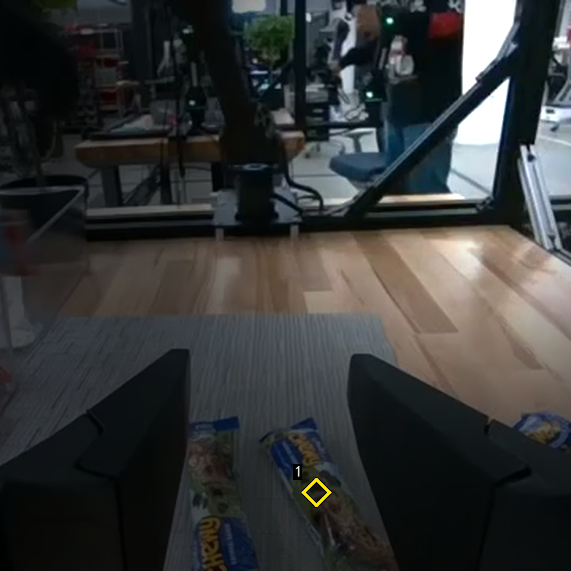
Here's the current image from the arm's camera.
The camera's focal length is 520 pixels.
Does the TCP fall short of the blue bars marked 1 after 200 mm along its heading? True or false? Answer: False.
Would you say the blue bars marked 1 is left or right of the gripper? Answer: Right.
